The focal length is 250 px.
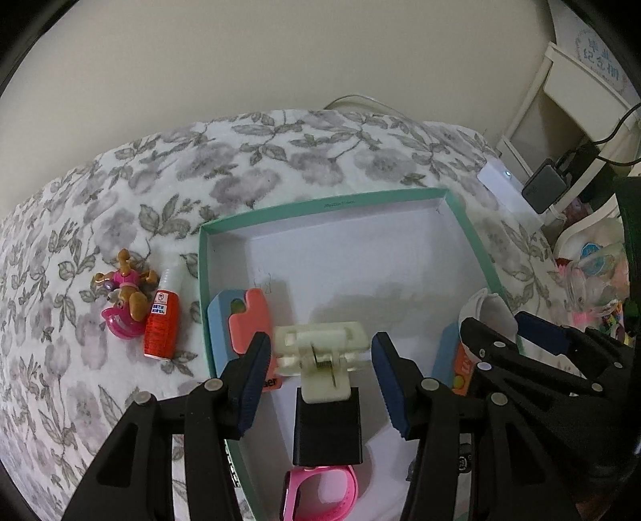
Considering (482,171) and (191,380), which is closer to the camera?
(191,380)

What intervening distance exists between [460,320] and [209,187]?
0.260 metres

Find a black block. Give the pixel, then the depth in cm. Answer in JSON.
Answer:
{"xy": [327, 425], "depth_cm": 12.4}

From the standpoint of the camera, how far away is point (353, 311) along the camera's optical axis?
182 millimetres

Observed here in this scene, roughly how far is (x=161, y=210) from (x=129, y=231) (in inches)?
1.71

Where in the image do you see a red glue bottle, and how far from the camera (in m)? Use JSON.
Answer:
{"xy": [162, 316], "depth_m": 0.153}

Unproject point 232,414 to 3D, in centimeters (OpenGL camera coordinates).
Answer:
(-2.9, -4.7, -7.0)

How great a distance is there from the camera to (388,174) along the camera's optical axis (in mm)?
250

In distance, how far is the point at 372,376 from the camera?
162 mm

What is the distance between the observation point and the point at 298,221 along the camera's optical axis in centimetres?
20.2

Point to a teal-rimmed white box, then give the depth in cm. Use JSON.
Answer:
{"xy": [320, 206], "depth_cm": 19.4}

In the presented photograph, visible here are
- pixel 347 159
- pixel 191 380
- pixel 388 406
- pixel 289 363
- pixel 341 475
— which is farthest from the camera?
pixel 347 159

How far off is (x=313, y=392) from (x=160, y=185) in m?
0.270

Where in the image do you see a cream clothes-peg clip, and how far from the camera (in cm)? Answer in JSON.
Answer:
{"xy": [320, 353], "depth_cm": 10.5}

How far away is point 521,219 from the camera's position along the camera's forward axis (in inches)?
9.53

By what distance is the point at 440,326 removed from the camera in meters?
0.180

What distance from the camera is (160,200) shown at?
0.713 ft

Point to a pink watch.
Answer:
(320, 493)

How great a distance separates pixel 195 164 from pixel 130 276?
153mm

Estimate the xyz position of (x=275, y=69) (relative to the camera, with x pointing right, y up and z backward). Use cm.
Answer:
(-6.3, 29.6, -25.8)

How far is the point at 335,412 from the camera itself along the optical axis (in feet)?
0.418

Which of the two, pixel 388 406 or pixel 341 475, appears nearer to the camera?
pixel 388 406
